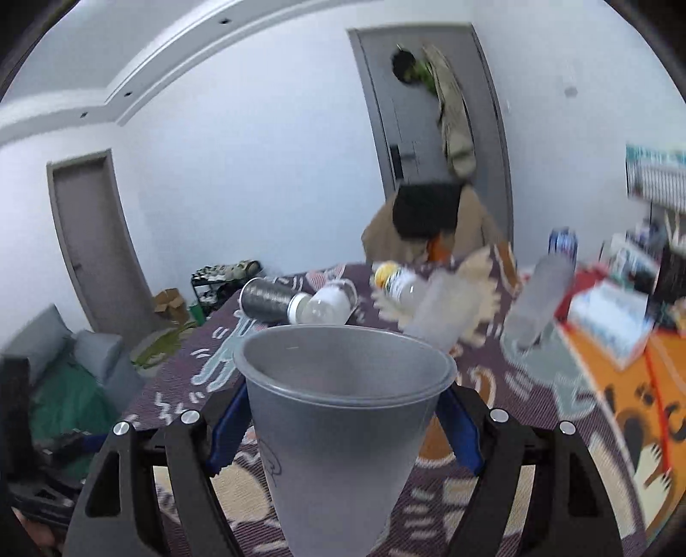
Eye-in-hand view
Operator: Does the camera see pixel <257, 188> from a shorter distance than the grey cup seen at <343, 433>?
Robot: no
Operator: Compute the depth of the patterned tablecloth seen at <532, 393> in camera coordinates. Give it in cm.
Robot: 22.8
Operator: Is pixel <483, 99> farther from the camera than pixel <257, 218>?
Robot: no
